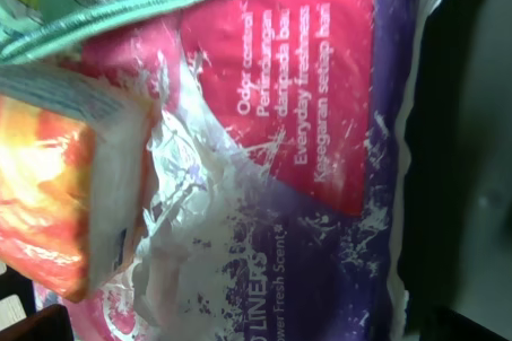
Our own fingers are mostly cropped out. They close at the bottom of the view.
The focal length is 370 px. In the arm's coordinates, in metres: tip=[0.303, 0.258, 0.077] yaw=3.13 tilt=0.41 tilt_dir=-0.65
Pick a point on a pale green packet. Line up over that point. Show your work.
Pale green packet: pixel (14, 26)
Where the gripper would land: (243, 322)
Offset right in the image: about -0.049 m
Offset up in the image: about 0.071 m
Image right, in the arm's axes = (cos(yaw), sin(yaw)) = (cos(3.13), sin(3.13)) = (-1.000, 0.012)
Image up, in the arm's axes = (-sin(yaw), cos(yaw)) = (-0.012, -1.000)
Move = offset right * image right + offset up * image up = -0.049 * (-1.000, 0.012) + 0.071 * (-0.012, -1.000) = (0.048, -0.072) m
Goal = tip + move = (0.303, 0.258) + (0.048, -0.072) = (0.351, 0.186) m
Distance to move = sqrt(0.048^2 + (-0.072)^2) = 0.087 m
Lined up before moving (within 0.02 m)? 0.087 >= 0.02, so no
